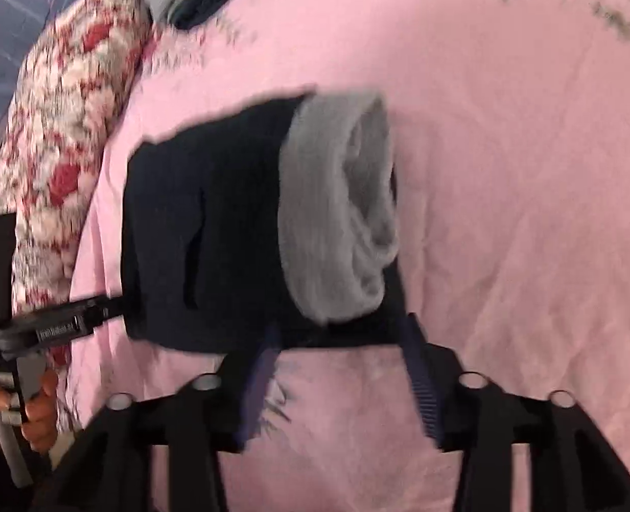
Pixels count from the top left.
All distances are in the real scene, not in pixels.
Prompt: Let me check the distance from point (87, 211) to point (568, 312). A rough figure will do.
Response: 610 mm.

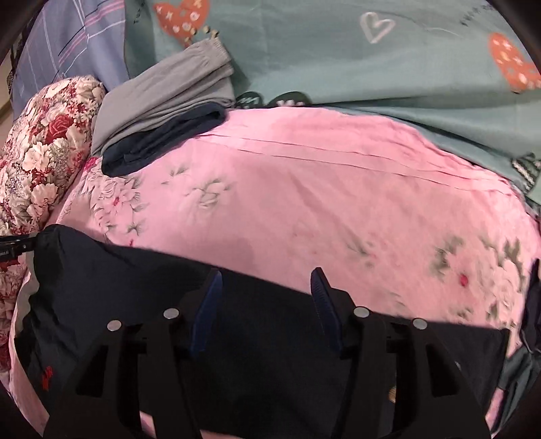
Prompt: Let me check the distance from point (314, 130) to point (147, 341). A rough figure will do.
Response: 273 mm.

